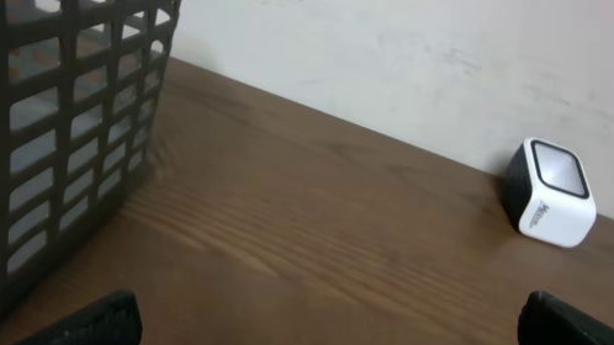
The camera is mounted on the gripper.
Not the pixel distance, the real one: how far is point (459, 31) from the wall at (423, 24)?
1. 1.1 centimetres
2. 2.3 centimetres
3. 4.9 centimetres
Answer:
3.
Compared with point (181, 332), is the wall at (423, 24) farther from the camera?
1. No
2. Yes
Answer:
2.
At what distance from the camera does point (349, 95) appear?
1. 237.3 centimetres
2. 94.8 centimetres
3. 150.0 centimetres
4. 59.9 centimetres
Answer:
4.
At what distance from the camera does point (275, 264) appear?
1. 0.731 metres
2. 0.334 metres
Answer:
2.
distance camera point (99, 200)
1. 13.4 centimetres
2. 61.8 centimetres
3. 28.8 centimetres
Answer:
3.
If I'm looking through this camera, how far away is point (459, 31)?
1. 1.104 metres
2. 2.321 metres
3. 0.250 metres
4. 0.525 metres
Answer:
4.
